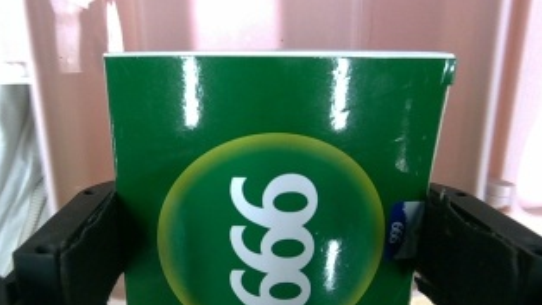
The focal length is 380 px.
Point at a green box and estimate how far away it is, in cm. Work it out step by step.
Pixel: (273, 143)
Opposite edges: (125, 217), (408, 217)
Apparent size = 408 - 125 = 283 px
Physical size: about 6.5 cm
Depth = focal length * physical size / apparent size = 380 * 6.5 / 283 = 8.7 cm
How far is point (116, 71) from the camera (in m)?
0.08
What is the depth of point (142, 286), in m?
0.09
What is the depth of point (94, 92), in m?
0.25
